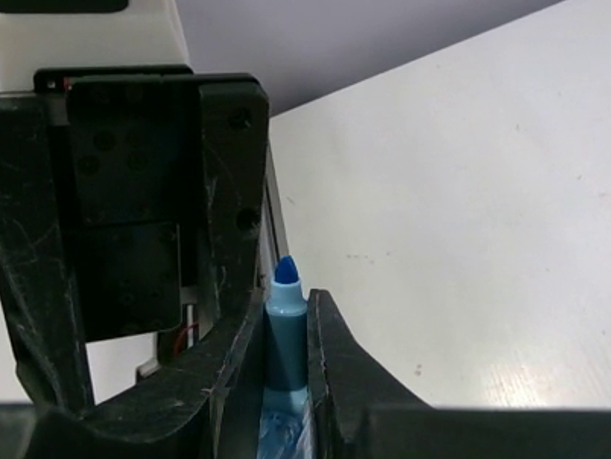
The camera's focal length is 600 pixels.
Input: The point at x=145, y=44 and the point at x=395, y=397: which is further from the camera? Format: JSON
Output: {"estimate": "point at x=145, y=44"}
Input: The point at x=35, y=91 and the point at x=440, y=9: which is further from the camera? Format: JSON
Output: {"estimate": "point at x=440, y=9"}
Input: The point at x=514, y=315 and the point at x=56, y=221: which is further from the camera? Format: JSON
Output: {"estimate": "point at x=514, y=315"}
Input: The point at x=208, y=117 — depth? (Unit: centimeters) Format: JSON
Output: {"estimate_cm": 18.0}
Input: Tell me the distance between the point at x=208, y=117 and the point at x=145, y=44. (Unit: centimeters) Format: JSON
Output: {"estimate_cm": 3.1}
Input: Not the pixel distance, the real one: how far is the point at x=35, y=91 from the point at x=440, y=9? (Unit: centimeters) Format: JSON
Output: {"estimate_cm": 62.6}
